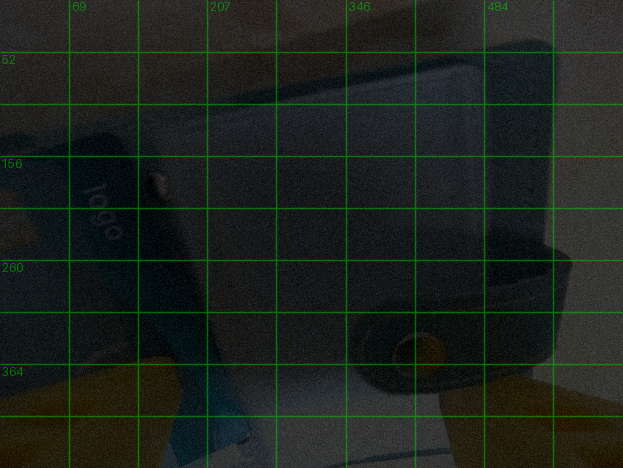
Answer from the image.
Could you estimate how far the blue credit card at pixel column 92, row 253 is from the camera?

~7.3cm

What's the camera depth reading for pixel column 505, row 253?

~7.9cm

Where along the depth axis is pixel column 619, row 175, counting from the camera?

~10.0cm

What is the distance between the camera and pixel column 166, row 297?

~7.9cm

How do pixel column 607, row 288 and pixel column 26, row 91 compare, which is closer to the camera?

pixel column 26, row 91

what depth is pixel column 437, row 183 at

~7.4cm

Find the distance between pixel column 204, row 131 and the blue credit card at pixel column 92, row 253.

~3.2cm

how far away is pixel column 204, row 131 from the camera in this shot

~6.7cm

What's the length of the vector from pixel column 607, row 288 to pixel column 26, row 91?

~15.7cm

